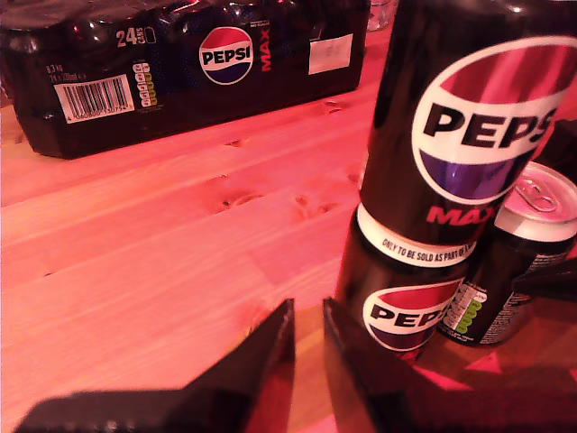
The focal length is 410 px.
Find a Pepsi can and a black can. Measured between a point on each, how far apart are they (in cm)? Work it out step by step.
Pepsi can: pixel (480, 71), depth ≈ 12.7 cm
Black can: pixel (398, 284), depth ≈ 20.0 cm
Difference in the image plane ≈ 7.7 cm
Depth difference = 20.0 - 12.7 = 7.3 cm
Total distance = sqrt(difference in the image plane^2 + depth difference^2) = sqrt(7.7^2 + 7.3^2) = 10.6 cm
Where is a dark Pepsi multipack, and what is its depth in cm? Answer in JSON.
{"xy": [103, 74], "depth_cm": 36.2}
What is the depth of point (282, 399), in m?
0.106
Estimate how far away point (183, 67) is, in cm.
39.7
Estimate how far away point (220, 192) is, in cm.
37.3
